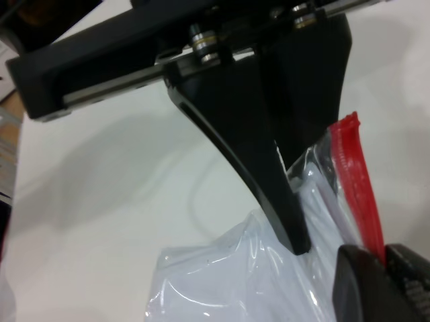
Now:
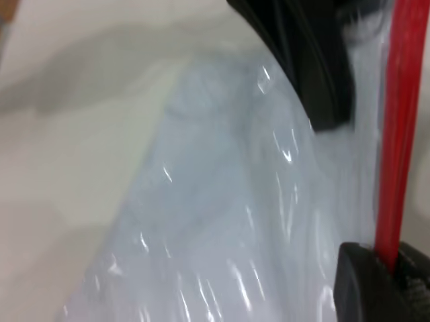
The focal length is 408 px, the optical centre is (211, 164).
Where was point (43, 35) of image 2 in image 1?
[53, 132]
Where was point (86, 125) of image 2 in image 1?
[108, 212]
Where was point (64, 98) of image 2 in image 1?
[82, 190]
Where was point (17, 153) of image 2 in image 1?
[45, 257]
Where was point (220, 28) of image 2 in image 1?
hidden
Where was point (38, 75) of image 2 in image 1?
[54, 172]
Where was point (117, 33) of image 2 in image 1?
[122, 114]
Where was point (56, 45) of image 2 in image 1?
[67, 139]
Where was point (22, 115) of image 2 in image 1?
[44, 216]
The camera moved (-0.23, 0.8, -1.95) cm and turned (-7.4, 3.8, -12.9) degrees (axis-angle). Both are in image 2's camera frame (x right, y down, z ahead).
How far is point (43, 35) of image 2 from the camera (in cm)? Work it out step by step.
Match in image 1: (53, 132)
Lens distortion: small
Without the rotation = (53, 132) rotated by (7.4, -3.8, 12.9) degrees = (35, 37)
Parallax in x = 35 - 43 = -8 px, too small to triangulate
Estimated depth ≈ 49.1 cm
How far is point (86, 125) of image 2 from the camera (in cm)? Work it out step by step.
Match in image 1: (108, 212)
Lens distortion: small
Without the rotation = (108, 212) rotated by (7.4, -3.8, 12.9) degrees = (77, 132)
Parallax in x = 77 - 86 = -9 px, too small to triangulate
Estimated depth ≈ 37.2 cm
